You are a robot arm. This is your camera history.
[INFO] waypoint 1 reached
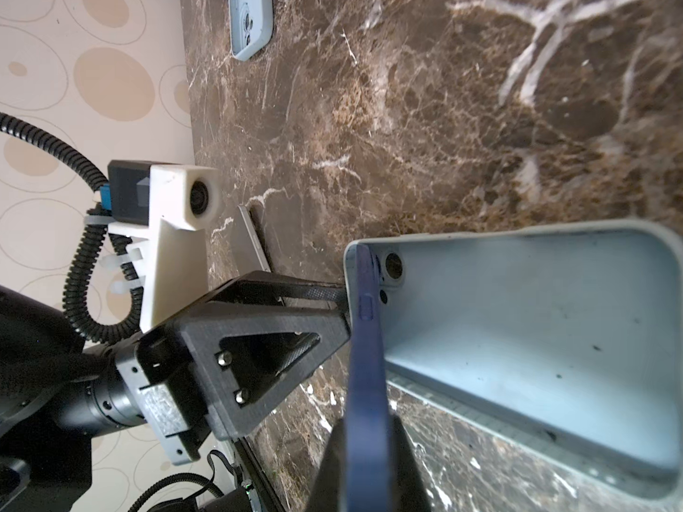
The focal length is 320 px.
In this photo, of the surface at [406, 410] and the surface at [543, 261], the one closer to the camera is the surface at [543, 261].
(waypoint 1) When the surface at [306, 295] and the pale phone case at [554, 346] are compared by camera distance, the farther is the surface at [306, 295].
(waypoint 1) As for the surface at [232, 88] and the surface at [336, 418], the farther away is the surface at [232, 88].
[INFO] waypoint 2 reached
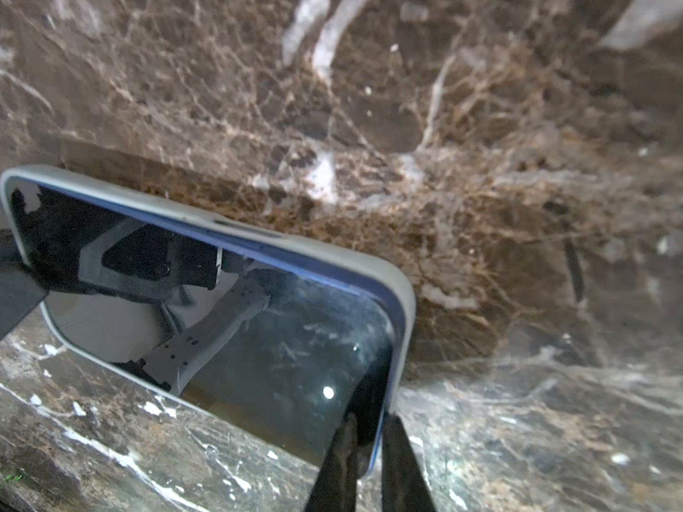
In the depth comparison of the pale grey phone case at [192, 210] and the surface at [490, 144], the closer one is the surface at [490, 144].
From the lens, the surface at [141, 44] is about 9.4 cm away.
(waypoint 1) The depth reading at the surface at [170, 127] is 60.8 cm.
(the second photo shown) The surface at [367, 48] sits 7.3 cm from the camera.
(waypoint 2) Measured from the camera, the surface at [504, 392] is 9.2 cm away.
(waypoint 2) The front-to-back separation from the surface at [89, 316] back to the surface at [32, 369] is 6.2 cm.
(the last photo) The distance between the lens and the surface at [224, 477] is 16.8 cm.
